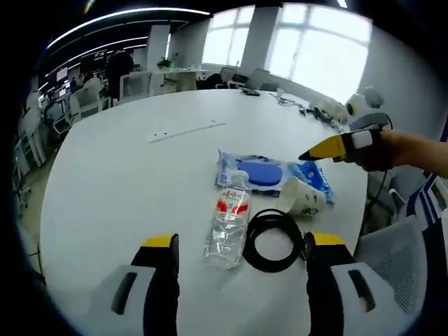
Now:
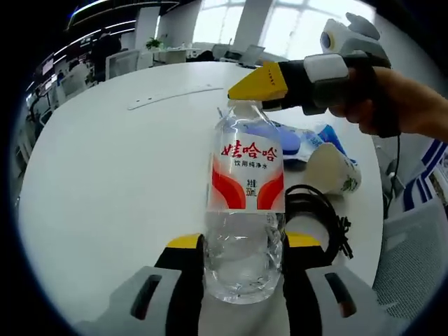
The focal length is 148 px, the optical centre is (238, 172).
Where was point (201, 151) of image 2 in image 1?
[206, 183]
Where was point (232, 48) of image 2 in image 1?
[239, 71]
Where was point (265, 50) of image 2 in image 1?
[270, 73]
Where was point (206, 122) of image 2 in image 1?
[211, 158]
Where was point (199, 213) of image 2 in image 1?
[202, 223]
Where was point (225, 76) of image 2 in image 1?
[232, 109]
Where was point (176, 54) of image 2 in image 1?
[186, 76]
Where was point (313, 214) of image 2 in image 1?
[281, 229]
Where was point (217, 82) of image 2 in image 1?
[224, 117]
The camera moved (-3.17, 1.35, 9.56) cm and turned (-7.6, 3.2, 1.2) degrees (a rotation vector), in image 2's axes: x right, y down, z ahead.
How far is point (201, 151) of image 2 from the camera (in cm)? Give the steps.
Same point in image 1: (206, 183)
Lens distortion: small
Without the rotation = (206, 183) rotated by (7.6, -3.2, -1.2) degrees = (197, 164)
Shift in y = 164 - 151 = 13 px
Pixels from centre = 164 - 172 = -8 px
Depth = (focal length * move down - pixels from centre * move ahead) / shift = (148 * 1.35 - (-8) * 9.56) / 13 = (199.8 - (-76.48)) / 13 = 276.28 / 13 = 21.3 cm
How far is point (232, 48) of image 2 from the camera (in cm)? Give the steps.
Same point in image 1: (239, 71)
Lens distortion: too large to triangulate
Depth ~ 224.3 cm
